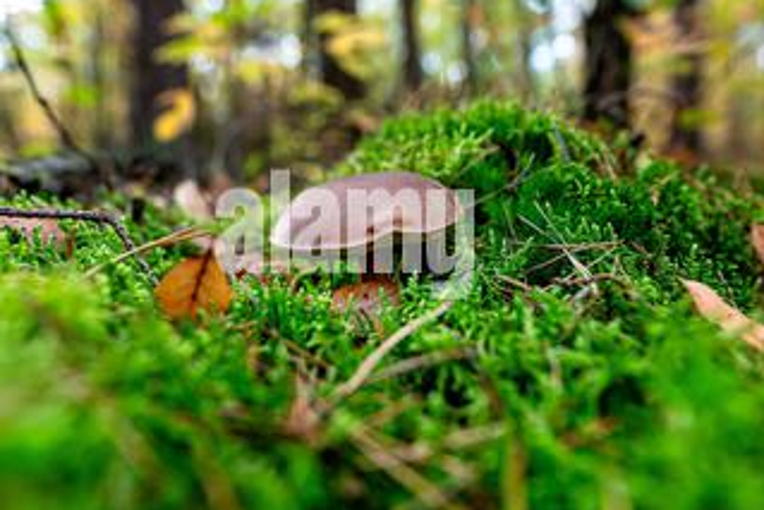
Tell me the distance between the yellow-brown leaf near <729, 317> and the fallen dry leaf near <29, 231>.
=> about 9.7 in
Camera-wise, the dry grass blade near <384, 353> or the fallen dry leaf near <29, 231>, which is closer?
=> the dry grass blade
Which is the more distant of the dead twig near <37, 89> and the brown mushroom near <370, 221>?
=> the dead twig
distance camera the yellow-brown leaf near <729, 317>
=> about 8.8 in
